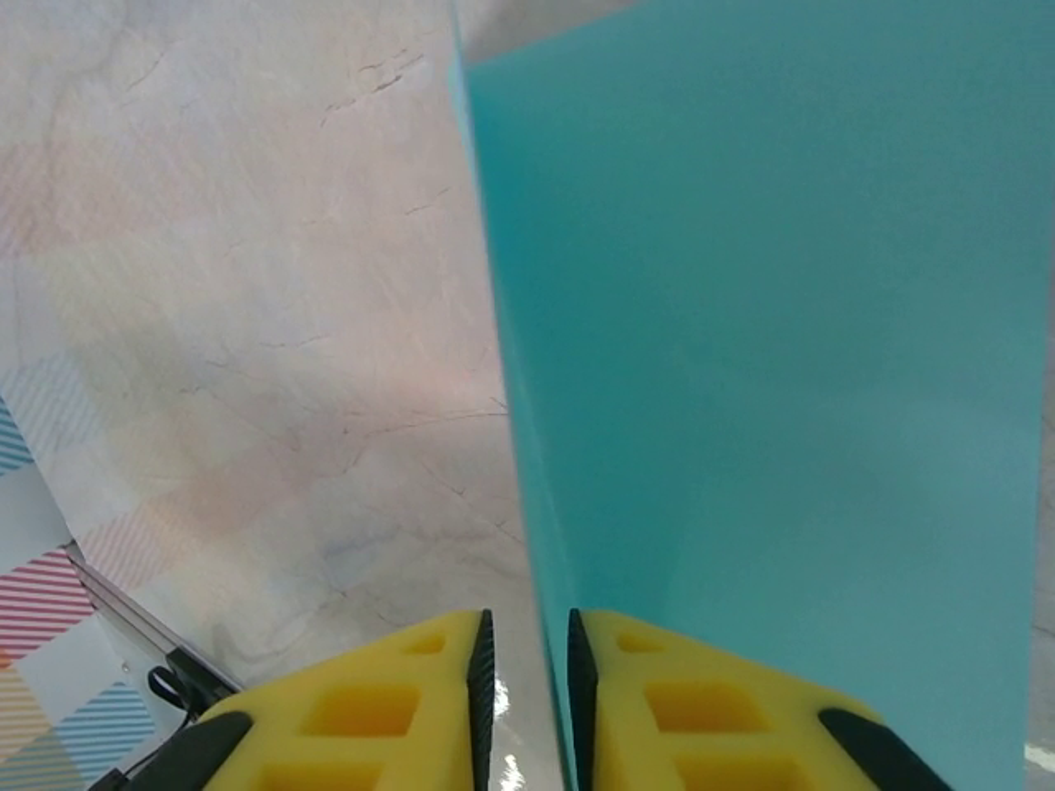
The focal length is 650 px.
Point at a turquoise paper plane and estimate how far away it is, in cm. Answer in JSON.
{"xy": [775, 332], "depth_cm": 11.1}
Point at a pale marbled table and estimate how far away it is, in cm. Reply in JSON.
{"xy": [248, 295], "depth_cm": 21.4}
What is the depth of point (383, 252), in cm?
16.5
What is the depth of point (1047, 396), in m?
0.091
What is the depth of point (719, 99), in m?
0.101
